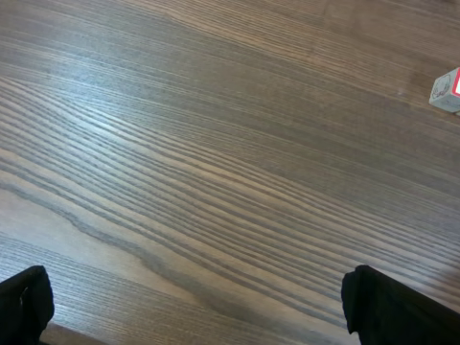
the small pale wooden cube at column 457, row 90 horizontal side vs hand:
Right.
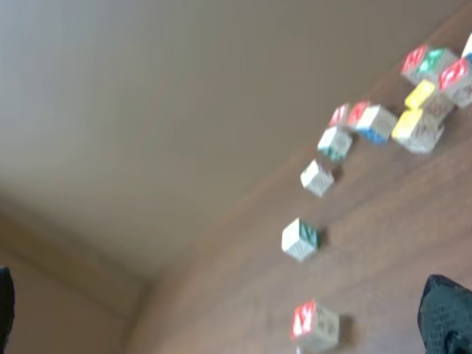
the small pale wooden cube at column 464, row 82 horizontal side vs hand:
Right.
